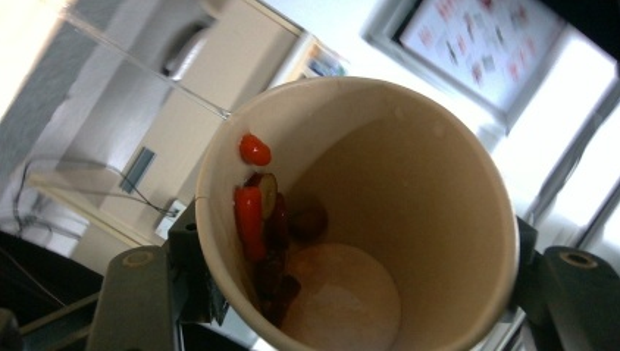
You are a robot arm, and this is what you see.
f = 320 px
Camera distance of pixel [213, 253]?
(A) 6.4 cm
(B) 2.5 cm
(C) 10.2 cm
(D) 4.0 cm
A
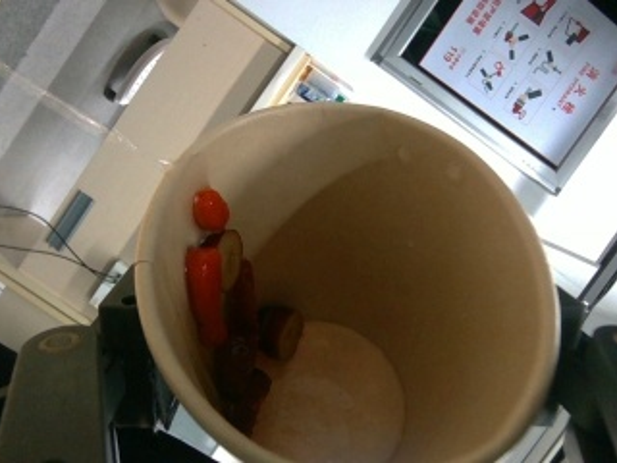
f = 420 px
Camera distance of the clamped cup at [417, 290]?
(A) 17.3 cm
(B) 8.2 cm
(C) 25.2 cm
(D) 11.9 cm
D
